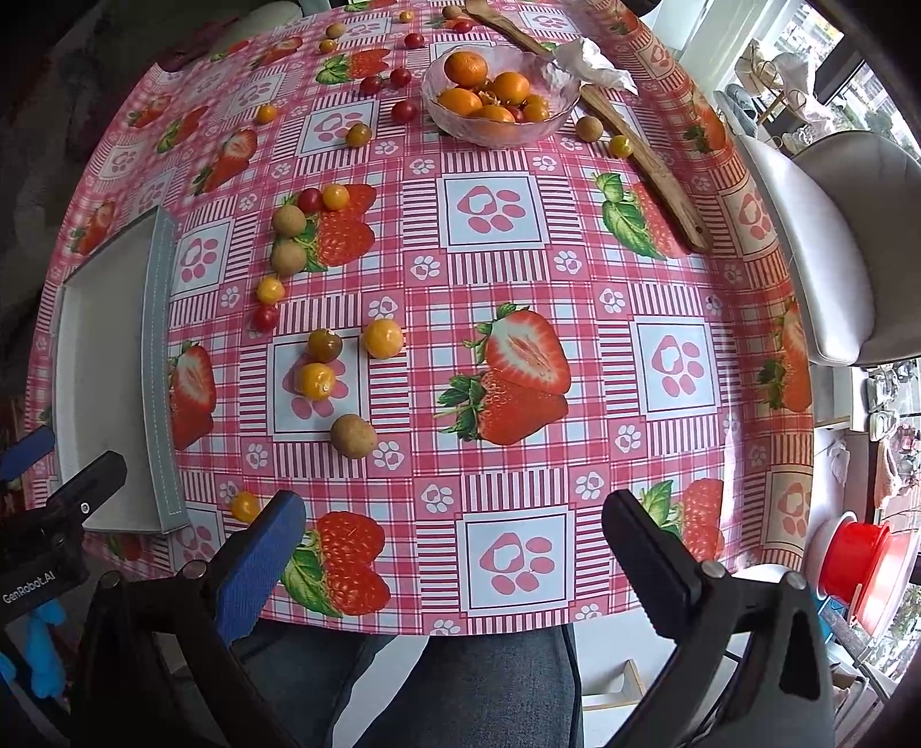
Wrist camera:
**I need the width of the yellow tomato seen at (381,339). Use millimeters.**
approx. 25 mm

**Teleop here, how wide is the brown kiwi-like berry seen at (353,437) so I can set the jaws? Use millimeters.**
approx. 28 mm

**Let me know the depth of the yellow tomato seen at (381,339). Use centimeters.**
approx. 20.8 cm

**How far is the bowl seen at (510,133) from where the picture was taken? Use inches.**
approx. 7.9 in

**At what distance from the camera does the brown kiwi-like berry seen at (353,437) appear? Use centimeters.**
approx. 19.8 cm

